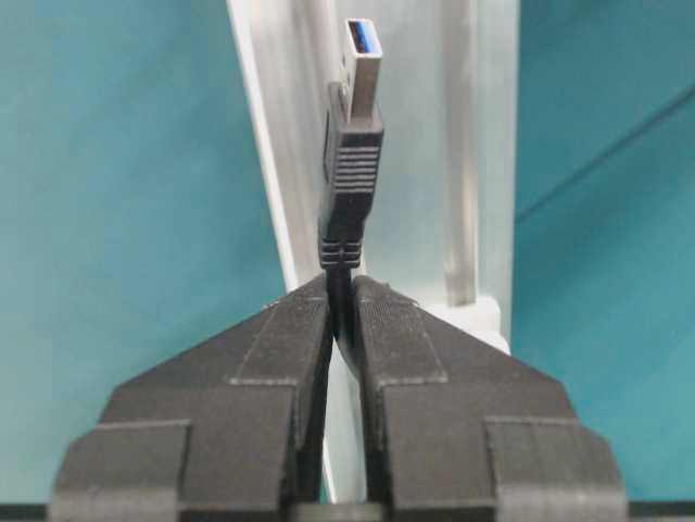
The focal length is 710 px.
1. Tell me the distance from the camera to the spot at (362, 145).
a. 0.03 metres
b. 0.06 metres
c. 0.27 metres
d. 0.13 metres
d. 0.13 metres
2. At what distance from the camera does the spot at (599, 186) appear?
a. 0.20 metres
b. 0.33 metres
a. 0.20 metres
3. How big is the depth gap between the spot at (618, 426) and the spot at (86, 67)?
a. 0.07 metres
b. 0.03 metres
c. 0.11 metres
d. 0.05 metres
c. 0.11 metres
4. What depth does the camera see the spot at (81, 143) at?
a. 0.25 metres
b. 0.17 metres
b. 0.17 metres
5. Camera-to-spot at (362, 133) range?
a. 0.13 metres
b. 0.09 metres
a. 0.13 metres
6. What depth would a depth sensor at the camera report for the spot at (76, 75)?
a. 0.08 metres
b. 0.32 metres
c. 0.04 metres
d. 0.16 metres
d. 0.16 metres
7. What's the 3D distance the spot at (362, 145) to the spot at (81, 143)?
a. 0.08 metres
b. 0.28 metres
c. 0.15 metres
a. 0.08 metres
